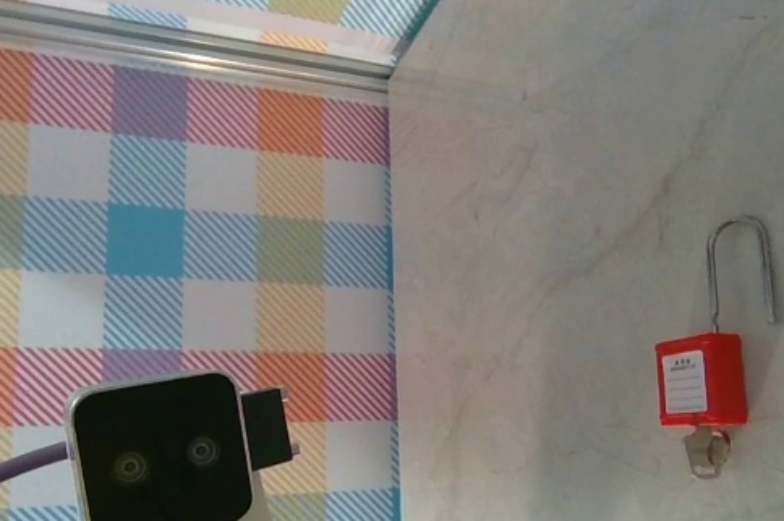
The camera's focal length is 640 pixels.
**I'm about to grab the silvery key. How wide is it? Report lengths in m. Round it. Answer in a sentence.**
The estimated width of the silvery key is 0.02m.

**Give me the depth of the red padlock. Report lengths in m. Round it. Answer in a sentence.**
Seen from the camera, the red padlock lies at a depth of 0.31m.

